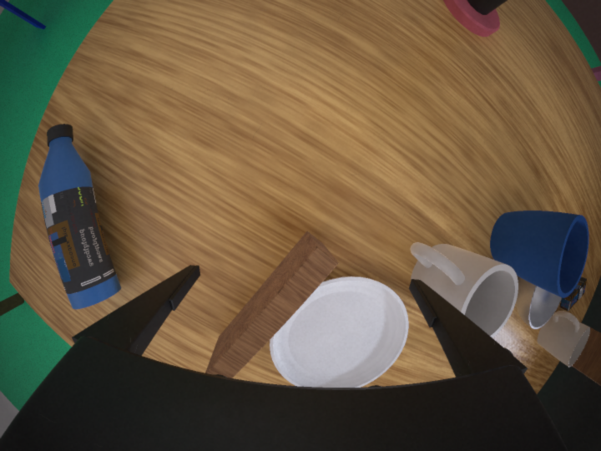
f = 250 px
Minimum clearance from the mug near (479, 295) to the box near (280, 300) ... 6.7 centimeters
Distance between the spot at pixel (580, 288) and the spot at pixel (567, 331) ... 11.3 centimeters
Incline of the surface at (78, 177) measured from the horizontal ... 76°
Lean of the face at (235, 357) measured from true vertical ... 90°
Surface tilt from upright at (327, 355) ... 90°
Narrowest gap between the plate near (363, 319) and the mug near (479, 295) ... 1.6 centimeters
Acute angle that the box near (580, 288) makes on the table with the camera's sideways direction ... 15°
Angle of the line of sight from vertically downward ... 9°
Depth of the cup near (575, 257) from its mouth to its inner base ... 10.4 centimeters
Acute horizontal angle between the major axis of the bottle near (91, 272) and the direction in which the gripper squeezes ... 73°
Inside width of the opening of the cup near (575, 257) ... 7.3 centimeters
